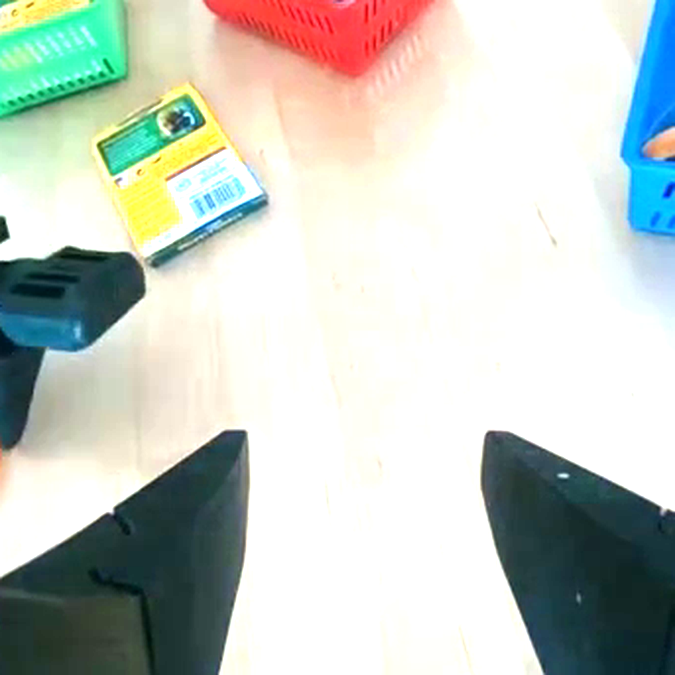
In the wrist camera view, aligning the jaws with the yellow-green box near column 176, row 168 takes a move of 3.5 inches to the left and 1.0 inches up.
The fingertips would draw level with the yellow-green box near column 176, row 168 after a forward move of 10.7 inches.
